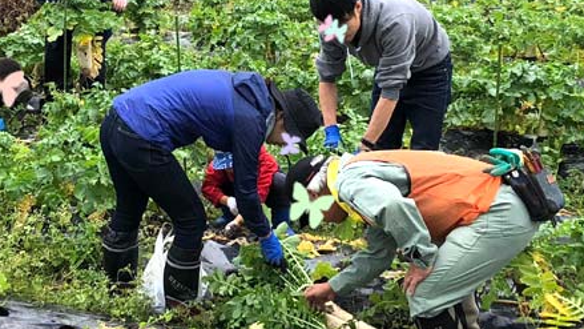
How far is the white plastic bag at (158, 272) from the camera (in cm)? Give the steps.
Endpoints: (156, 236), (196, 301)
Physical span: about 33.5 cm
Span in pixels = sqrt((196 - 156)^2 + (301 - 236)^2) = 76 px
Focal length: about 1060 px
Distance from the camera = focal length * physical span / span in pixels = 1060 * 33.5 / 76 = 467.2 cm
